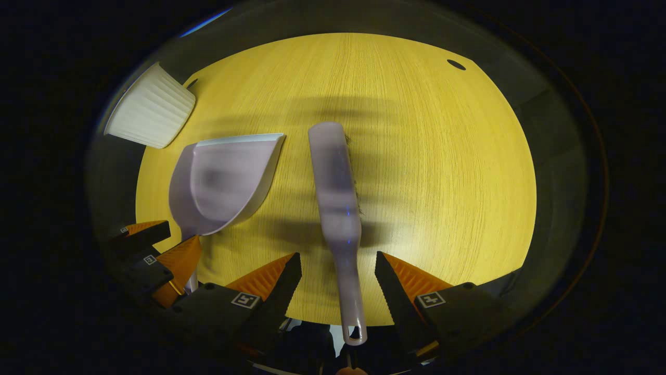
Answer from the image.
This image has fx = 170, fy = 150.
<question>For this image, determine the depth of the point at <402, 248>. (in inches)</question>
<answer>6 inches.</answer>
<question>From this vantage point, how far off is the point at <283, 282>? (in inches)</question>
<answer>4 inches.</answer>
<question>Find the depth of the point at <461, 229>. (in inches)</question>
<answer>6 inches.</answer>
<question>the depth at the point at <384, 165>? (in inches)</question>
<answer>7 inches.</answer>
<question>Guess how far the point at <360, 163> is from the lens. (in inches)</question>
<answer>7 inches.</answer>
